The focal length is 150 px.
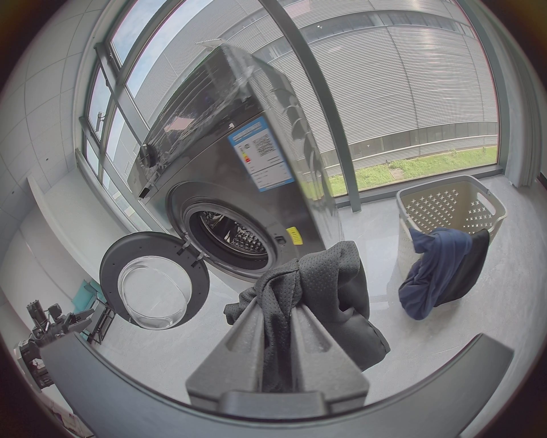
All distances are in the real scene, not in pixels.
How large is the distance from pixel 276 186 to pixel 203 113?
164 mm

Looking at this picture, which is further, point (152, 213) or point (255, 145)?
point (152, 213)

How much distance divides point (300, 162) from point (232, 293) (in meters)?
0.91

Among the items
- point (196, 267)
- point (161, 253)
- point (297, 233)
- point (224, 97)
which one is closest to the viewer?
point (224, 97)

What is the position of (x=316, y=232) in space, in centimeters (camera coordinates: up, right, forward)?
(-2.8, 8.5, 29.3)

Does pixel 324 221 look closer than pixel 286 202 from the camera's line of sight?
No

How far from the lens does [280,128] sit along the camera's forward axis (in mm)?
194

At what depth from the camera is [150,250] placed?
422 millimetres

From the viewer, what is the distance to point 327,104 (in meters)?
0.59

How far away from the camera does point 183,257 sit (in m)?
0.50

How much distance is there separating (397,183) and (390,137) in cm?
32.7

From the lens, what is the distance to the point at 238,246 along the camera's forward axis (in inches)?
24.56

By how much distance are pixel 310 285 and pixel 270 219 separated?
0.789 feet

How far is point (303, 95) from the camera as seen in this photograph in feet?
2.11

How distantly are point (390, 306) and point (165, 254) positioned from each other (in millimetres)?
887

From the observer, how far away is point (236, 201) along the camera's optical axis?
308 millimetres

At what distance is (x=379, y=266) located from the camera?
0.59 metres

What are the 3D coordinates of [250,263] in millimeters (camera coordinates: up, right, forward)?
(-174, -94, 564)

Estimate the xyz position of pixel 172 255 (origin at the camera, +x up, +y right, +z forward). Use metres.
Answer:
(-0.137, -0.379, 0.472)

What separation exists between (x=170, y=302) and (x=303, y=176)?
65.9cm

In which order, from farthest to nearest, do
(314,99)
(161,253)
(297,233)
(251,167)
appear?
(314,99), (161,253), (297,233), (251,167)

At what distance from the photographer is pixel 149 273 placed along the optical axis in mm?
416

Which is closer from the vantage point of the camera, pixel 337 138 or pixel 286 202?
pixel 286 202
